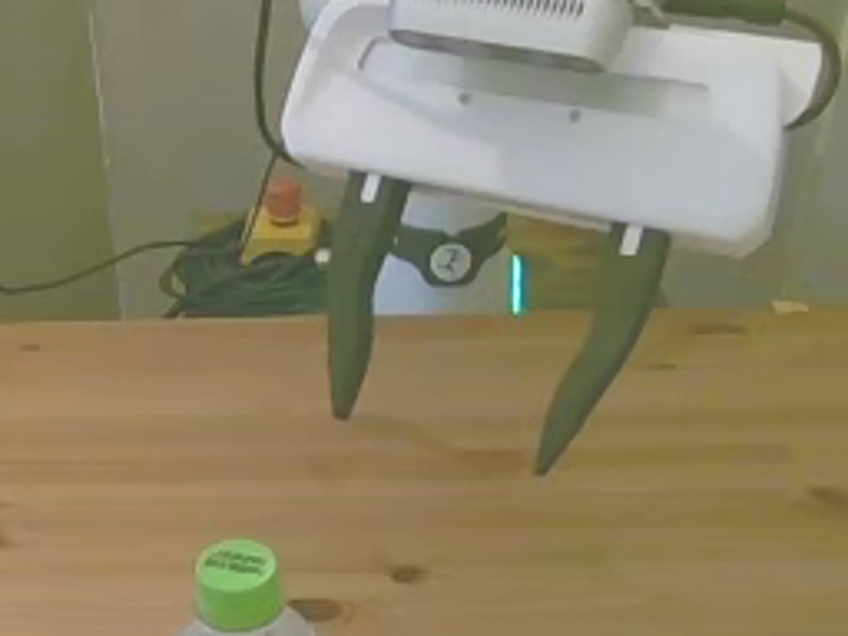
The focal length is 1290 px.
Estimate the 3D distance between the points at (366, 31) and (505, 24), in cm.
6.3
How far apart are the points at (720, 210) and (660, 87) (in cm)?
5.3
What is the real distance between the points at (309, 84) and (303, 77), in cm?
0.4
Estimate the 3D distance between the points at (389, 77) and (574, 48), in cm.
7.5
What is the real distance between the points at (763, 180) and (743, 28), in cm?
6.5
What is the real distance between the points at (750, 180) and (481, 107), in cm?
10.6
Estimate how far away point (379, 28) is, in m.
0.529
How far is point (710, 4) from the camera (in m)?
0.485
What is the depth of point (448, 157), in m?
0.510
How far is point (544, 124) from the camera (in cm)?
49.5
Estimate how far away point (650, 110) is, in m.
0.478
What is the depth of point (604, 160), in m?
0.484
